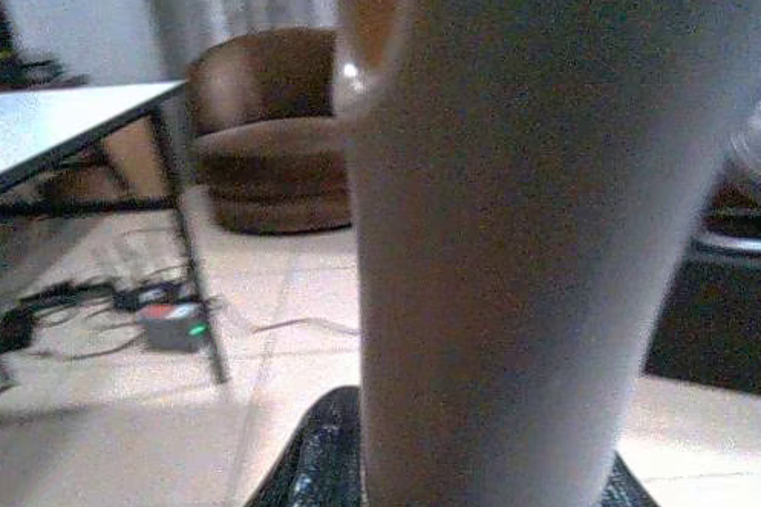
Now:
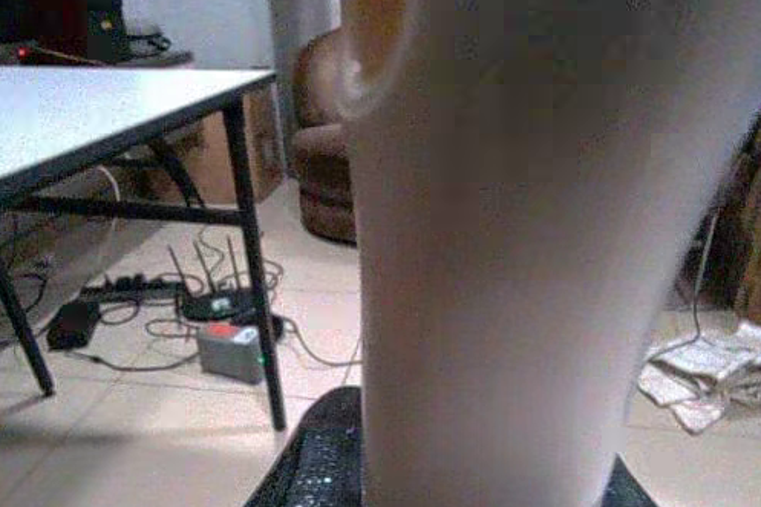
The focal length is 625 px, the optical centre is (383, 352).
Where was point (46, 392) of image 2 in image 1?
[4, 386]
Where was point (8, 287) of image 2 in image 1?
out of view
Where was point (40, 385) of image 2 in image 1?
out of view
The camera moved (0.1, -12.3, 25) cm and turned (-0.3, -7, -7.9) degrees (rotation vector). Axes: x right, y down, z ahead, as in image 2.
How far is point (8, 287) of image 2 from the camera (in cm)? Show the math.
In image 1: out of view, so can't triangulate
Depth ≈ 113.9 cm
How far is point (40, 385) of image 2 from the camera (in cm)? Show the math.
In image 1: out of view, so can't triangulate
Depth ≈ 125.3 cm
